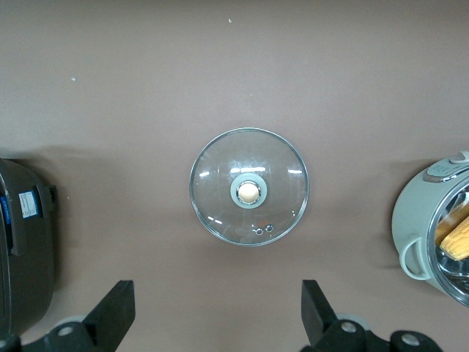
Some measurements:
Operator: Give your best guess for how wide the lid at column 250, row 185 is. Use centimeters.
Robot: Close to 23.7 cm.
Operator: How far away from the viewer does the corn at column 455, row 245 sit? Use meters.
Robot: It's roughly 0.470 m from the lens.
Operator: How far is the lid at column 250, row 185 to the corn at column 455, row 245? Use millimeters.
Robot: That's roughly 359 mm.
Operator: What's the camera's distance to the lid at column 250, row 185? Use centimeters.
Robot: 53.0 cm or so.
